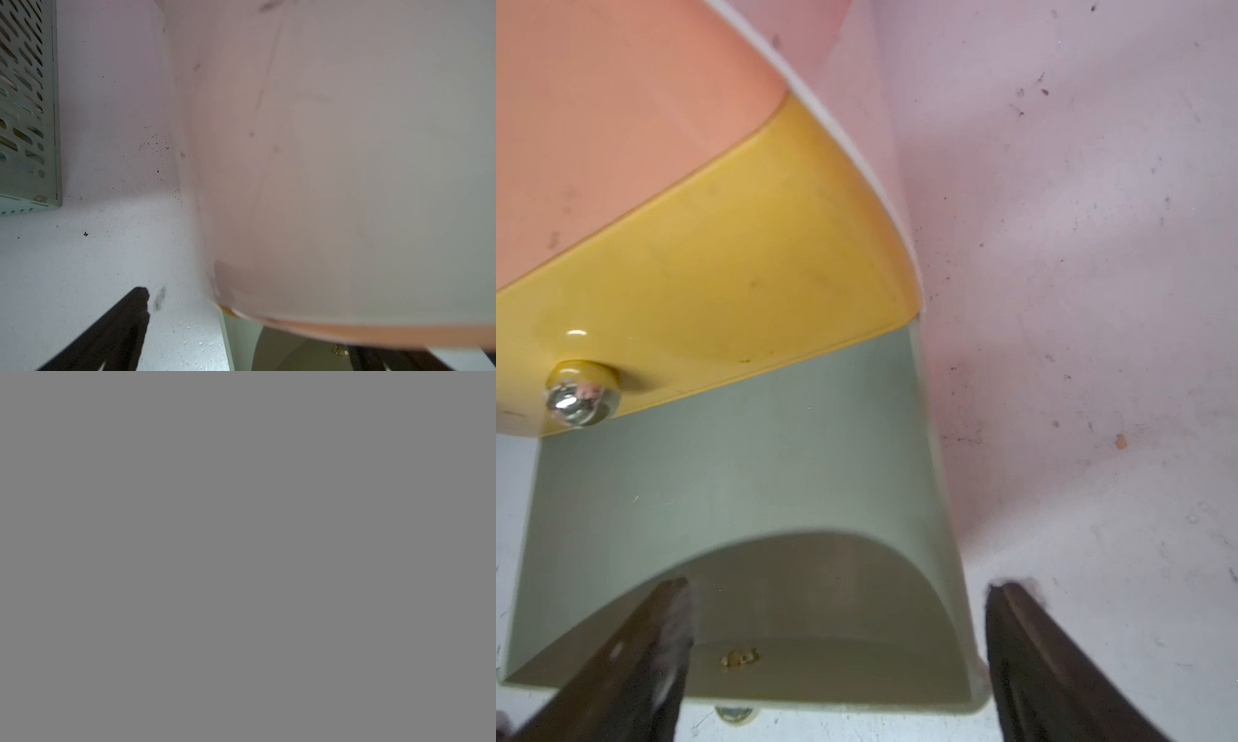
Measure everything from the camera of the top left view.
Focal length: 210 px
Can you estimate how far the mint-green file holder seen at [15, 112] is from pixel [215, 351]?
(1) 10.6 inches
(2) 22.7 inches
1
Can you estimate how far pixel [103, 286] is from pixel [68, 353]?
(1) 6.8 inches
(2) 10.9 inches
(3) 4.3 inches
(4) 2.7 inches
1
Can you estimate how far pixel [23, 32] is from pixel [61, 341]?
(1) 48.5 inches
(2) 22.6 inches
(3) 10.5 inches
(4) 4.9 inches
3
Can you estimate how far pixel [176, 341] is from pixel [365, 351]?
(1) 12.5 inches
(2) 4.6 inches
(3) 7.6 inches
3
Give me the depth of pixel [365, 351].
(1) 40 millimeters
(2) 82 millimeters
2
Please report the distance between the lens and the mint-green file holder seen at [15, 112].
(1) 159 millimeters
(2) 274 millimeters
1
